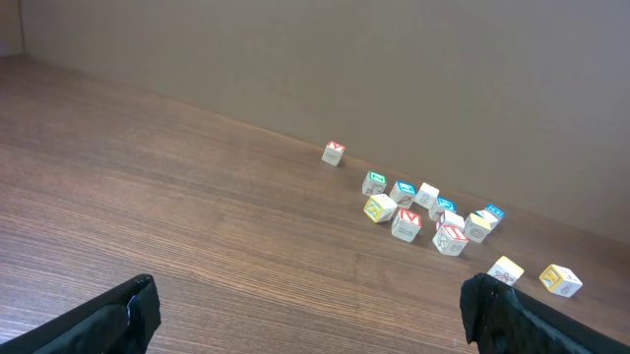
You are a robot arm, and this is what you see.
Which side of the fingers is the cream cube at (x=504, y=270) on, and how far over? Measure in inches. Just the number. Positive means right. 9.5
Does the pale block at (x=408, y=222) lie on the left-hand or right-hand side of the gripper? right
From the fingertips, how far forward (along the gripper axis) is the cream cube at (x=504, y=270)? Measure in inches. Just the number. 9.6
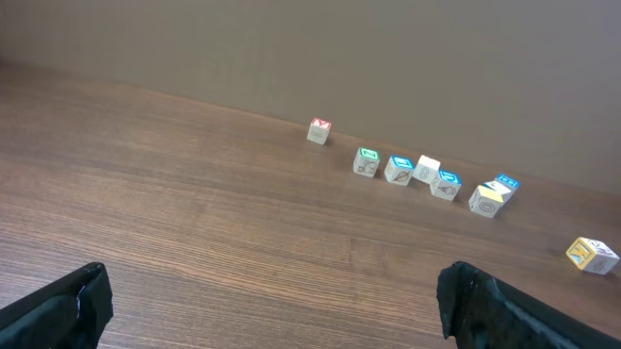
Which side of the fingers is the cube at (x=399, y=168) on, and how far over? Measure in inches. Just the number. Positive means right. 6.7
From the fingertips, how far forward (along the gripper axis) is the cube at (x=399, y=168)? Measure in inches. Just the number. 14.6
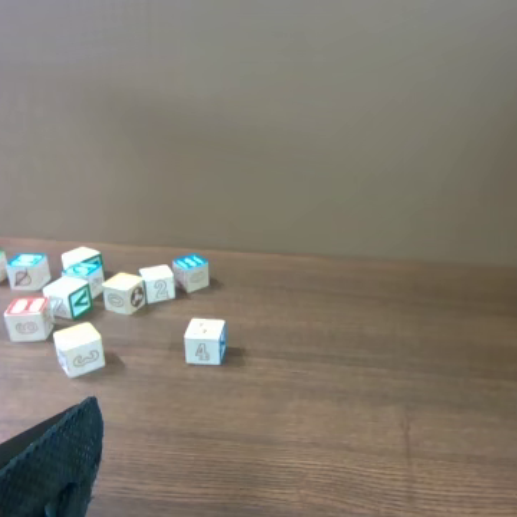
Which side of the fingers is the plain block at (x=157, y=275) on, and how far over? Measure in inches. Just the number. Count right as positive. -7.3
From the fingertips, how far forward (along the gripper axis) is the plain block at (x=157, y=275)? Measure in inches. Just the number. 14.6
